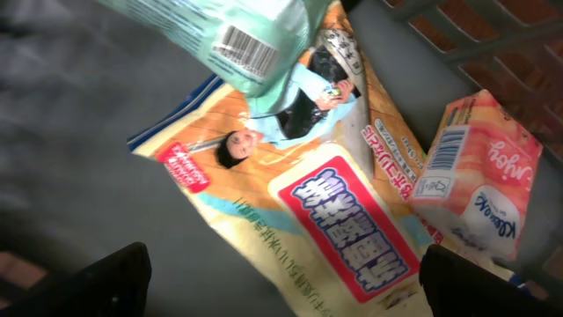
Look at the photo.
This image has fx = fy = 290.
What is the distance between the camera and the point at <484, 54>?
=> Seen from the camera, the point at <484, 54> lies at a depth of 131 millimeters.
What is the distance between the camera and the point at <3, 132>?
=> Seen from the camera, the point at <3, 132> lies at a depth of 165 millimeters.
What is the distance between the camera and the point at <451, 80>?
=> Seen from the camera, the point at <451, 80> lies at a depth of 162 millimeters.
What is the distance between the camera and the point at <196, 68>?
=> Seen from the camera, the point at <196, 68> lies at a depth of 161 millimeters.
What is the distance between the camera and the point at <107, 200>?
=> Seen from the camera, the point at <107, 200> lies at a depth of 177 millimeters.
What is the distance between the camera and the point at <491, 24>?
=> Seen from the camera, the point at <491, 24> lies at a depth of 114 millimeters.
